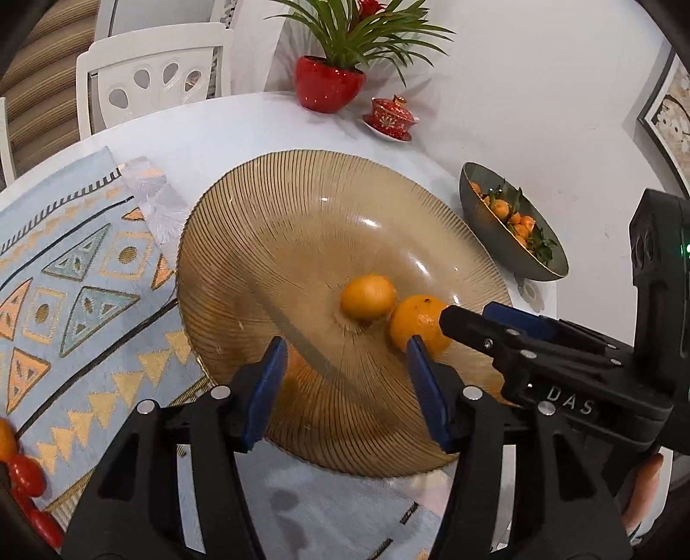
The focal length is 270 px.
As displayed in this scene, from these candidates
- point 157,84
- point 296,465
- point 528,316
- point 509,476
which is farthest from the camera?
point 157,84

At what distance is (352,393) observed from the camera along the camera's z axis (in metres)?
0.182

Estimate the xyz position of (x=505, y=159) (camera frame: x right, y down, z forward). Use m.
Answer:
(0.340, -0.247, 0.450)

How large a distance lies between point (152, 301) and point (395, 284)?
21.7 centimetres

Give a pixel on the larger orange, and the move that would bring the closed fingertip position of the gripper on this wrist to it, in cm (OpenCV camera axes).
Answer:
(416,325), offset (5.4, 0.3, 6.4)

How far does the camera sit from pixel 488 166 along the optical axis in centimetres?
48.3

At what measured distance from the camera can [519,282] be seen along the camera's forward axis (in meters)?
0.385

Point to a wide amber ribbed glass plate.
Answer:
[302, 215]

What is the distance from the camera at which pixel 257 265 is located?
211 mm

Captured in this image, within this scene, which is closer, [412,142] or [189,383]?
[189,383]

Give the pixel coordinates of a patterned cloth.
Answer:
(86, 279)

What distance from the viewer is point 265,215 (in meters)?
0.216

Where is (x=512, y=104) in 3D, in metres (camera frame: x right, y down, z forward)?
(0.339, -0.347, 0.375)

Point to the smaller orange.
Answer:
(369, 297)

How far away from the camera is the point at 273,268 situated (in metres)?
0.222

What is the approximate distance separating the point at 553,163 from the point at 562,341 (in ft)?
1.539

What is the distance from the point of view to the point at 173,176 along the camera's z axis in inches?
9.71

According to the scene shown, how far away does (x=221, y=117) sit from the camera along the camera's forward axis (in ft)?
1.192

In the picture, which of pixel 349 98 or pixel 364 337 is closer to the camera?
pixel 364 337

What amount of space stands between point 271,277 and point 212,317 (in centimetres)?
7.6

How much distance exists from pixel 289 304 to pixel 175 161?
0.242 meters
